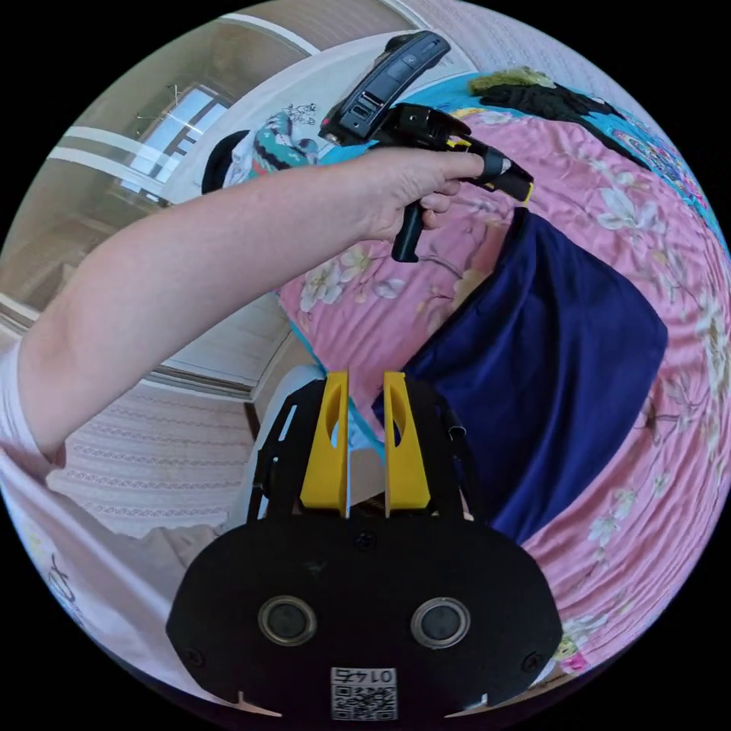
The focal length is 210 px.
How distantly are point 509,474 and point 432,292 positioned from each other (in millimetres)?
236

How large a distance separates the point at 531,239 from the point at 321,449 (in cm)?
31.3

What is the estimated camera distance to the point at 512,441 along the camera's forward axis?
17.8 centimetres

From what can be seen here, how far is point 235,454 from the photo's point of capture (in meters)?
1.114

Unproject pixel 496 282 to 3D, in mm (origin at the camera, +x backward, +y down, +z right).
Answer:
(-207, -104, 152)

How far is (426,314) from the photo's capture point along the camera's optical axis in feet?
0.865

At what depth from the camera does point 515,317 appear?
0.639 feet

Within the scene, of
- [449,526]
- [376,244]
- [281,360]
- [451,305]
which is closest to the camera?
[449,526]

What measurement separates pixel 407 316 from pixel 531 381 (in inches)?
6.80

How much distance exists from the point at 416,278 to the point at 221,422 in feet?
4.797

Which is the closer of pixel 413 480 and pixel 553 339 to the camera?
pixel 413 480

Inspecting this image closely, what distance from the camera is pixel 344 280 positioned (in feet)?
1.187

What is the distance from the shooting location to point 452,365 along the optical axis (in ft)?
0.745

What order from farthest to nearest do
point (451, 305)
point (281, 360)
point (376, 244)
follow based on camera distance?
1. point (281, 360)
2. point (376, 244)
3. point (451, 305)

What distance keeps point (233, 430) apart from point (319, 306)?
1273mm

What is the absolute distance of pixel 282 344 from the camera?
58.12 inches

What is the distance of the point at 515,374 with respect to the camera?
0.617 ft

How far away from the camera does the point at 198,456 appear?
90.7cm

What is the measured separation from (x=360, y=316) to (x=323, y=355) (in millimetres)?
102

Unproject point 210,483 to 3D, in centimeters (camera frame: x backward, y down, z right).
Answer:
(-86.0, 58.7, -82.4)

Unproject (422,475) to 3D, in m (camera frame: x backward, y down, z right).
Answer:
(-0.065, 0.035, 0.019)

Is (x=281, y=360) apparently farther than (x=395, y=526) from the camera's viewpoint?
Yes

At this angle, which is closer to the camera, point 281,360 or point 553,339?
point 553,339
